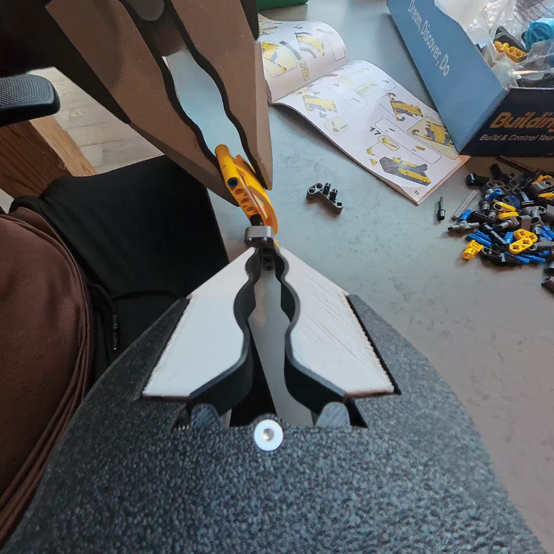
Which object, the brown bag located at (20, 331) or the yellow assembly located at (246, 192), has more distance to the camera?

the brown bag

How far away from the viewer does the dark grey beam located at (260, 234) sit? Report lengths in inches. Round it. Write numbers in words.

five inches

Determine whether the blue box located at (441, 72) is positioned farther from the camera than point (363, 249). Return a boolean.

true

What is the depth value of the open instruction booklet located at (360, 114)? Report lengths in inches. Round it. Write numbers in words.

ten inches

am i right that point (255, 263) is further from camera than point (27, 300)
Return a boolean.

false

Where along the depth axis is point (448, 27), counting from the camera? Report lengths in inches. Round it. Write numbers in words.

ten inches

